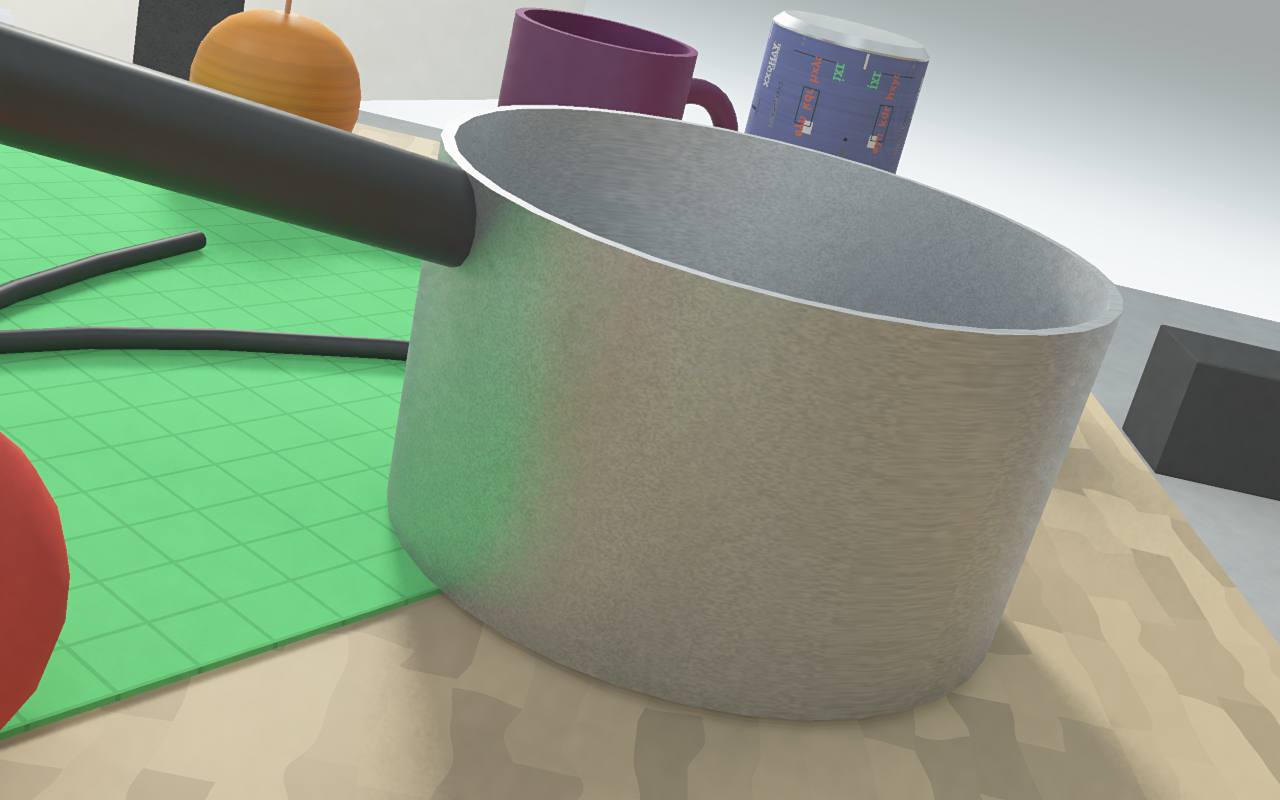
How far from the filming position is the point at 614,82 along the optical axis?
515 mm

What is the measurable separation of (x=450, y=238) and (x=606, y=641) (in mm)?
94

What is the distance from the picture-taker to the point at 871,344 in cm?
29.3

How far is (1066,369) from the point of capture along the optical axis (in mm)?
321

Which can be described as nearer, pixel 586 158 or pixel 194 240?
pixel 586 158

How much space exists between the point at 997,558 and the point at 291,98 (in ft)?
1.26

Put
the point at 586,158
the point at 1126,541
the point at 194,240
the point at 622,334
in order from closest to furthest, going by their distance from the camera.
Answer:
1. the point at 622,334
2. the point at 586,158
3. the point at 1126,541
4. the point at 194,240

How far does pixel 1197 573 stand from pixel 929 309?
0.12 m

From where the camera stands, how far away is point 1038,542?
45.9cm

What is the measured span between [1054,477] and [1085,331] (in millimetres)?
48

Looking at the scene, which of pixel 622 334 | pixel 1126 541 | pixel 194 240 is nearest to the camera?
pixel 622 334

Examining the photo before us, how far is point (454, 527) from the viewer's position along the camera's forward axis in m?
0.34

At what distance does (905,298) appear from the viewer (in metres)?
0.44

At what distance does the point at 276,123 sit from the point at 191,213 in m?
0.28

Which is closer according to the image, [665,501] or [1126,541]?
[665,501]

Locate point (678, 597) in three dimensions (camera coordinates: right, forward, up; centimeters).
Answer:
(0.8, 31.6, -4.2)

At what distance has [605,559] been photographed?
31.7cm

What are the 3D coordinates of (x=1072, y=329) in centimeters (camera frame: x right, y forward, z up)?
(9.2, 31.8, 1.5)

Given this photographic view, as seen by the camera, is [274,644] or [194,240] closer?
[274,644]

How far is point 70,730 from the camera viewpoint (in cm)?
27.3

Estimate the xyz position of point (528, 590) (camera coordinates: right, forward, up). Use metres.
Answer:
(-0.025, 0.328, -0.042)

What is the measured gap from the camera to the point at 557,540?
0.32 metres
